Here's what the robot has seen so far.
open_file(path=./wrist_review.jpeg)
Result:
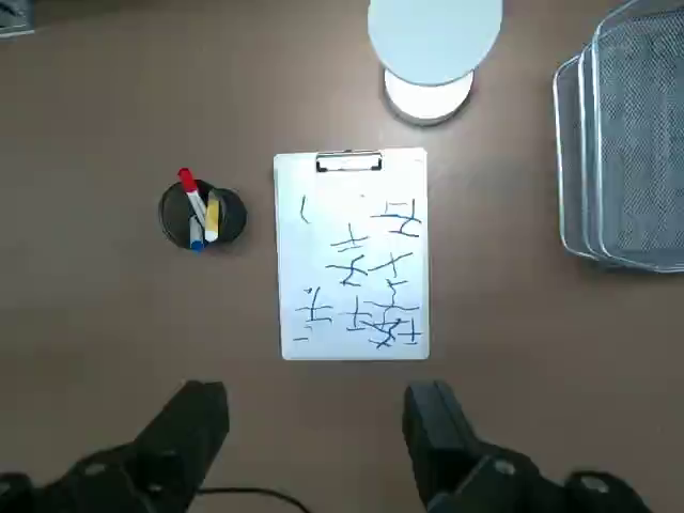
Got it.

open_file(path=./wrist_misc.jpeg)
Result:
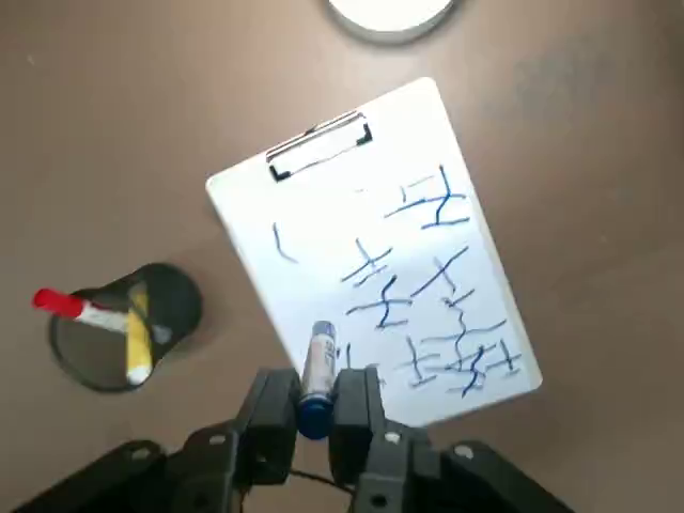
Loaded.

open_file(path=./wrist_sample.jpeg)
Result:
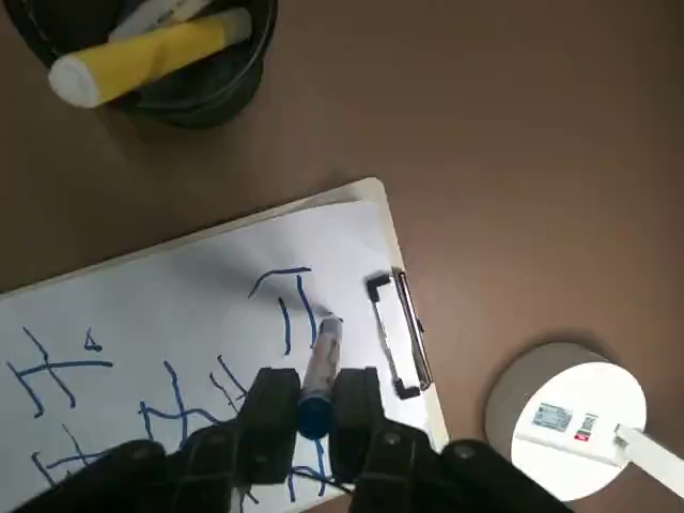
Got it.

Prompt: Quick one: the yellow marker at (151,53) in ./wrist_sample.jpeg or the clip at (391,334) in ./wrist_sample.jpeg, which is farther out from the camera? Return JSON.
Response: {"answer": "clip"}

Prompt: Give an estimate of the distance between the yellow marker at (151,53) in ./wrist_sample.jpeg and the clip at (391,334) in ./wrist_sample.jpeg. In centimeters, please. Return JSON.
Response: {"answer_cm": 21.5}

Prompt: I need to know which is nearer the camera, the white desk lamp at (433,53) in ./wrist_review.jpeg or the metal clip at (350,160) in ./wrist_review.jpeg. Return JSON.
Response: {"answer": "white desk lamp"}

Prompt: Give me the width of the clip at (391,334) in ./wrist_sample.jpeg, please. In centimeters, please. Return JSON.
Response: {"answer_cm": 3.0}

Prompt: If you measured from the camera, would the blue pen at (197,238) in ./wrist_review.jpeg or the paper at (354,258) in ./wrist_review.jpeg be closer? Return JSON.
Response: {"answer": "blue pen"}

